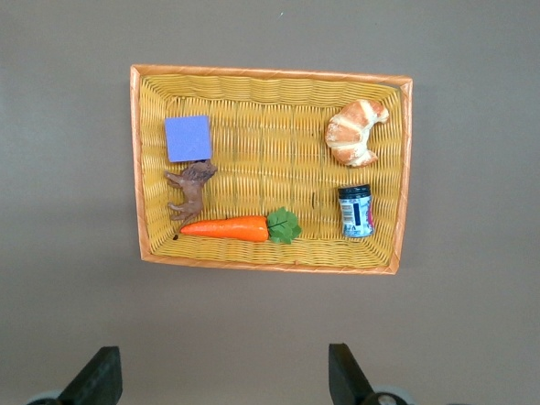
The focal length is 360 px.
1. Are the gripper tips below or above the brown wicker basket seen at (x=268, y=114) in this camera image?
below
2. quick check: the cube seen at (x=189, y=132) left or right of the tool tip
left
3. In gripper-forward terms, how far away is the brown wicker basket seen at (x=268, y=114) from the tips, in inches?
16.1
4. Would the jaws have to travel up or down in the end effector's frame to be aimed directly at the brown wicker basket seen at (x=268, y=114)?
up
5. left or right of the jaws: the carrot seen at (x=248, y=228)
right
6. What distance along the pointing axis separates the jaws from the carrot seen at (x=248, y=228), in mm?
394
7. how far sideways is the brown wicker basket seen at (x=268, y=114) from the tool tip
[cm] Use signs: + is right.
4.5
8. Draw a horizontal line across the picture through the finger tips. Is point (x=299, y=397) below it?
yes
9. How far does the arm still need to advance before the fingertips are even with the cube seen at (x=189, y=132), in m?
0.353
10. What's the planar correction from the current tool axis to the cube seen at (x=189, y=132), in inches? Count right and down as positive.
[-2.8, -5.7]
